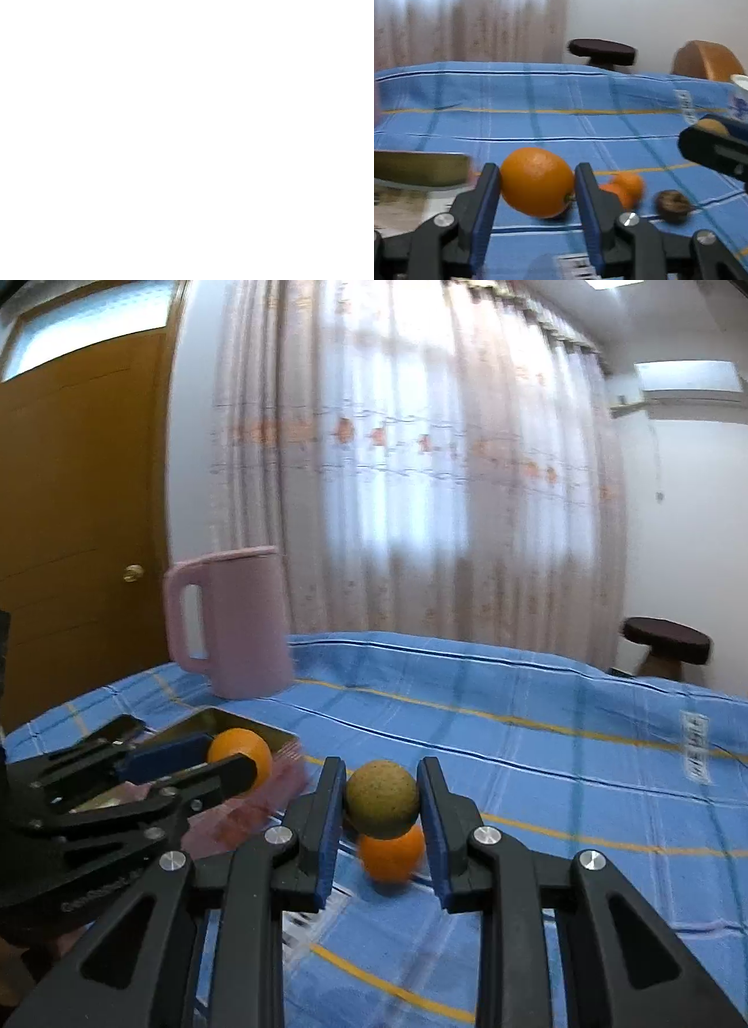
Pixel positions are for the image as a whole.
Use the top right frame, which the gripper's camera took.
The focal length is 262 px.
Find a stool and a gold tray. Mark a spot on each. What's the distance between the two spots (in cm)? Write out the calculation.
Stool: pixel (602, 51), depth ~ 203.7 cm
Gold tray: pixel (403, 163), depth ~ 23.3 cm
Gap across the image ~ 82.3 cm
Depth gap = 203.7 - 23.3 = 180.4 cm
Straight-line distance = sqrt(gap across the image**2 + depth gap**2) = sqrt(82.3**2 + 180.4**2) = 198.3 cm
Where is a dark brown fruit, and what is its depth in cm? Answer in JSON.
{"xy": [673, 205], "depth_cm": 21.8}
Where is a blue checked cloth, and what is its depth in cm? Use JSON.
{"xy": [545, 111], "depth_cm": 43.2}
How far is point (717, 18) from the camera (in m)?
1.980
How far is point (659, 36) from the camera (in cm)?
230.6
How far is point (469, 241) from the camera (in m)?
0.070
